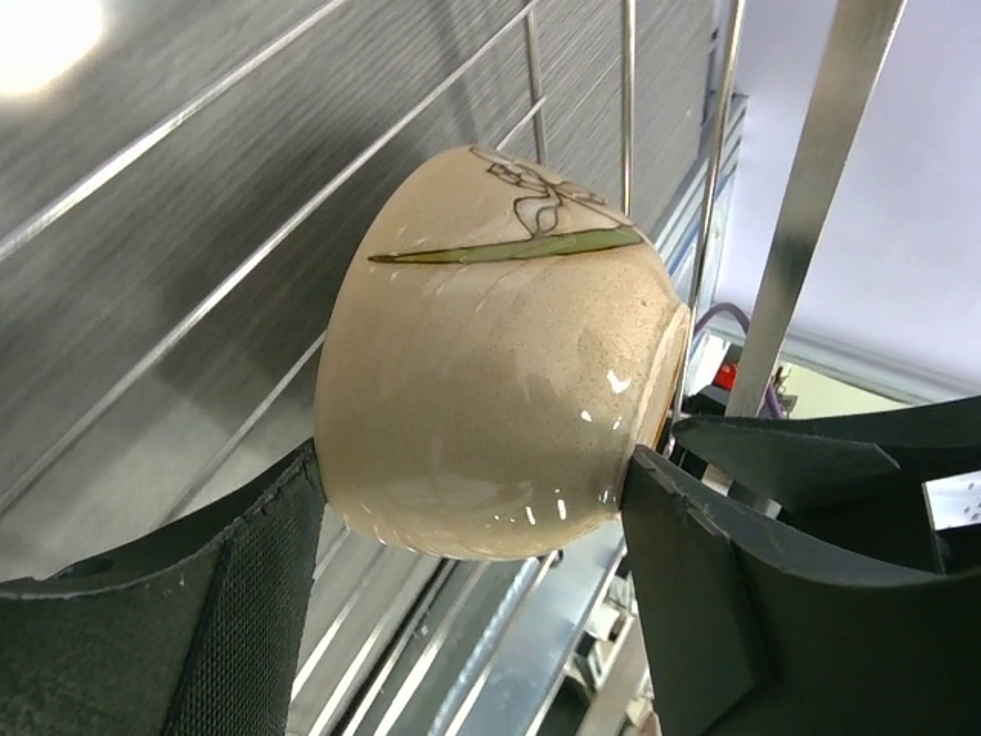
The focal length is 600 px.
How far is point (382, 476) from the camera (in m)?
0.126
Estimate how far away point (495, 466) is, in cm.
12.5
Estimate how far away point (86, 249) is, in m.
0.114
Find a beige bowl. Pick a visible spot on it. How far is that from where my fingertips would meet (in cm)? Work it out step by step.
Where the fingertips would meet: pixel (478, 445), depth: about 14.9 cm
Beige bowl: pixel (491, 384), depth: about 12.1 cm
Forward = object depth - fingertip depth = 12.1 - 14.9 = -2.8 cm
Right of the fingertips: about 0.3 cm
Down from the fingertips: about -1.6 cm
Distance = sqrt(forward^2 + right^2 + down^2) = sqrt((-2.8)^2 + 0.3^2 + (-1.6)^2) = 3.2 cm
